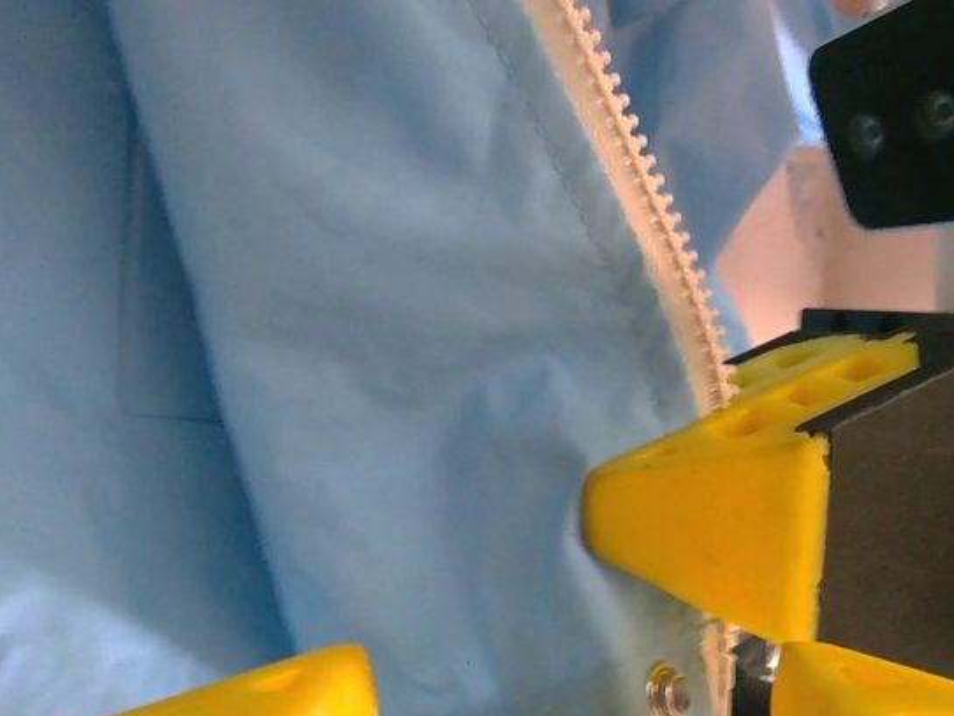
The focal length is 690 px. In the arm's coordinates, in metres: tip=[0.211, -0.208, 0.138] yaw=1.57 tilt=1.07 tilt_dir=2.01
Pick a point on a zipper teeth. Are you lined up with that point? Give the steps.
Zipper teeth: at (567, 30)
Going straight down, the gripper lands at: (137, 565)
Error right in the image ≈ 0.022 m
Error up in the image ≈ 0.098 m
Image right, in the arm's axes = (cos(yaw), sin(yaw)) = (cos(1.57), sin(1.57)) = (0.001, 1.000)
Image up, in the arm's axes = (-sin(yaw), cos(yaw)) = (-1.000, 0.001)
Move = error right × image right + error up × image up = 0.022 × (0.001, 1.000) + 0.098 × (-1.000, 0.001) = (-0.098, 0.022) m
Goal = tip + move = (0.211, -0.208) + (-0.098, 0.022) = (0.113, -0.186) m
Distance to move = √((-0.098)² + 0.022²) = 0.100 m
Lined up (within 0.02 m)? 0.100 ≥ 0.02, so no
